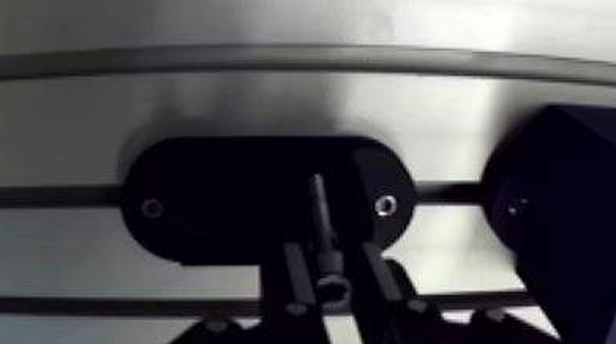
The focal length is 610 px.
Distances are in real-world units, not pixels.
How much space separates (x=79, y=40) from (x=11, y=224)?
0.258ft

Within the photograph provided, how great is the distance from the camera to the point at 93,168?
20.8cm

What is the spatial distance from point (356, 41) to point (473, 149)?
61 millimetres

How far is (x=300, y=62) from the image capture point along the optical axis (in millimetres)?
209

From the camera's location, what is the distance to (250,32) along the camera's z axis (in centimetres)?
19.6

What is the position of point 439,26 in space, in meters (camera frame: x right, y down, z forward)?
(0.046, -0.050, 0.203)

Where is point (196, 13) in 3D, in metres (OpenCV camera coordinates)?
(-0.035, -0.052, 0.192)

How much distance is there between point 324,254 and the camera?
0.177 meters

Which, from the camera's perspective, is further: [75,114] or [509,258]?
[509,258]

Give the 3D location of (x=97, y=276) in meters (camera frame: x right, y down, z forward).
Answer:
(-0.082, 0.041, 0.225)

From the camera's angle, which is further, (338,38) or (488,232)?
(488,232)

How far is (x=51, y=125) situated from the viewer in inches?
7.89

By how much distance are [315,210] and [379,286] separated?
4.8 centimetres

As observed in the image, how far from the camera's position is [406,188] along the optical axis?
217mm

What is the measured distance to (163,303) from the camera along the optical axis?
23.7cm

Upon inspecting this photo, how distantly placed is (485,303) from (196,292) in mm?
124

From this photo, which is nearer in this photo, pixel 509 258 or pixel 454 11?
pixel 454 11

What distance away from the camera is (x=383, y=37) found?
0.202 metres

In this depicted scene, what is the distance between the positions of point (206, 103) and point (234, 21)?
30 mm

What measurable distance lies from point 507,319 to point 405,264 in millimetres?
102

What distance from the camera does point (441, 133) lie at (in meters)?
0.219
